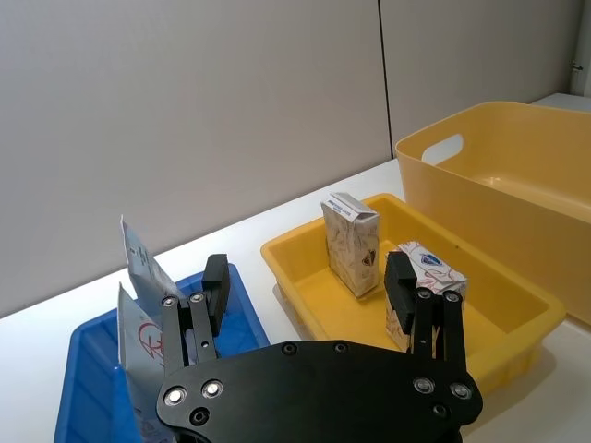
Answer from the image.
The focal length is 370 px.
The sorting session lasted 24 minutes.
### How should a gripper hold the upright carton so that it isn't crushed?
Gently, by its sides

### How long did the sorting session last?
24 minutes

### Which one is closer to the lens, the taller cream carton at x=351, y=243 or the spot at pixel x=403, y=367, in this image?
the spot at pixel x=403, y=367

### Tell me how far into the scene the spot at pixel x=331, y=300 sits, measured from the camera.
42.9 centimetres

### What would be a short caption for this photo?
Robot gripper over colorful bins

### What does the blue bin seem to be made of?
It seems to be made of plastic.

### So how far away from us is the spot at pixel x=526, y=257 in this picture?
34.3 centimetres

### How far into the scene is the spot at pixel x=34, y=425, counting from the camera?
37.9 centimetres

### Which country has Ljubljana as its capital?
Ljubljana is the capital of Slovenia.

